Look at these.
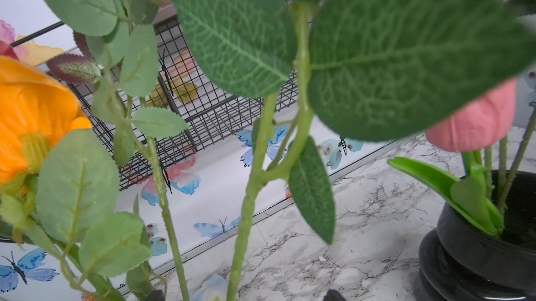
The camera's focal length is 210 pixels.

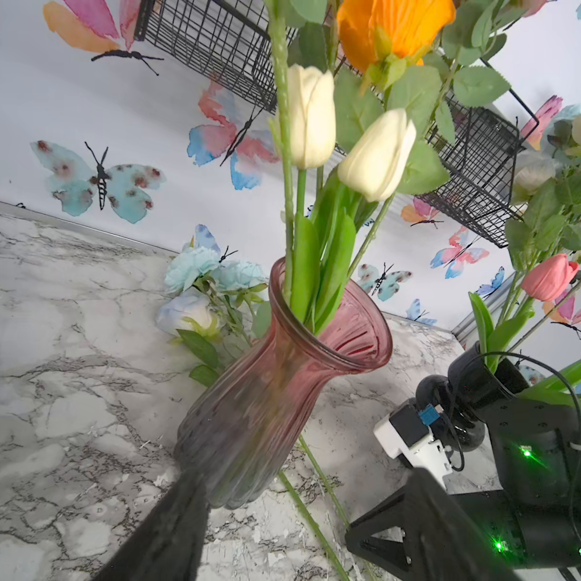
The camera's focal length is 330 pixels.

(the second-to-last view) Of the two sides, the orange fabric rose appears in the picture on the left.
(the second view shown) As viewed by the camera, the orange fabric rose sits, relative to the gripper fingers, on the right.
